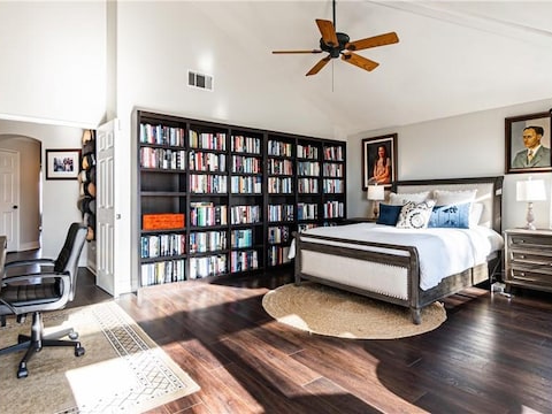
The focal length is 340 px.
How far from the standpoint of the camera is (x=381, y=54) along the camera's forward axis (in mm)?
4394

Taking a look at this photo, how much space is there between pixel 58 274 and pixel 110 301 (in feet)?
5.24

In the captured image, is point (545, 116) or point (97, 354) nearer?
point (97, 354)

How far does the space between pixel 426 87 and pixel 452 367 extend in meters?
3.74

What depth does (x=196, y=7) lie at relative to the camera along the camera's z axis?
15.3 ft

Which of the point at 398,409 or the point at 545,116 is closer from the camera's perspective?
the point at 398,409

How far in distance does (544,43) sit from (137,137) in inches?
176

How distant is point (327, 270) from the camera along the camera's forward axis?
12.7 ft

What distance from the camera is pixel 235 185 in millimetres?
4914

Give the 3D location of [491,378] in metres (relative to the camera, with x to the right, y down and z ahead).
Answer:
(1.37, 1.09, 2.14)

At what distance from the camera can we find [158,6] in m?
4.33

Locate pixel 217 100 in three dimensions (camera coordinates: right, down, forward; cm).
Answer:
(-83, -153, 494)

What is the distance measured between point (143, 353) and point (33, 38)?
147 inches

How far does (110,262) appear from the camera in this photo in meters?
4.11

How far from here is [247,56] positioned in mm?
5211

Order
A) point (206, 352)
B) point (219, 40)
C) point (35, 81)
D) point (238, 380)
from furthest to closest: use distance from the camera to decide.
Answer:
point (219, 40)
point (35, 81)
point (206, 352)
point (238, 380)

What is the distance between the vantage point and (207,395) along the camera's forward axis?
2.03 meters

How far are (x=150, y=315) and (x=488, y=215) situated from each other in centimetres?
427

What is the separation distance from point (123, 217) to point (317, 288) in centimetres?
249

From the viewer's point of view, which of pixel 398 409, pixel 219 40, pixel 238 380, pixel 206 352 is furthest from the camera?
pixel 219 40

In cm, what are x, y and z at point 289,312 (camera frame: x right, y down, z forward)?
(13, 105, 342)

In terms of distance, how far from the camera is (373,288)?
3380 millimetres

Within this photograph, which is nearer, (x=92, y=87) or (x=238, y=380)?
(x=238, y=380)
